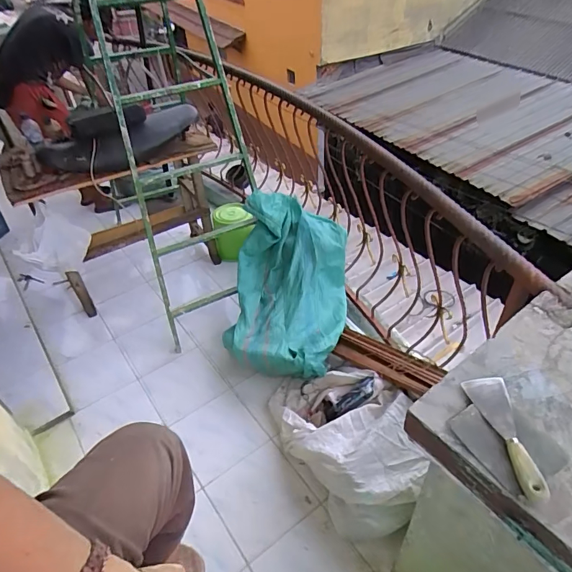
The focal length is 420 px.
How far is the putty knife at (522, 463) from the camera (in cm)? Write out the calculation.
Edges: (476, 378), (548, 499)
Physical size across the line of sight ≈ 21.5 cm
Size in pixels = √((548 - 476)² + (499 - 378)²) = 141 px
Depth = focal length · physical size / size in pixels = 420 · 21.5 / 141 = 64.0 cm
